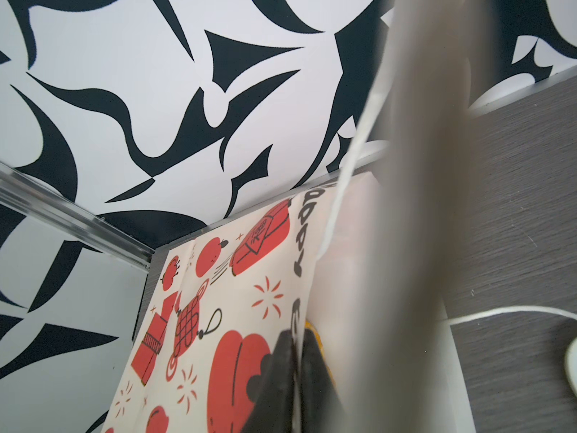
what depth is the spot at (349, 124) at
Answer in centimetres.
37.5 cm.
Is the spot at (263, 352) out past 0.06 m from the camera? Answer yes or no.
Yes.
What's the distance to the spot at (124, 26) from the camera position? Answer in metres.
0.251 m.
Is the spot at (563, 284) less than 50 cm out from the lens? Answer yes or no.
Yes.
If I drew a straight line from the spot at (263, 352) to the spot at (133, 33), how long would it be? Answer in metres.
0.323 m.
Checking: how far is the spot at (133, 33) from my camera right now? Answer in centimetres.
25.7 cm.
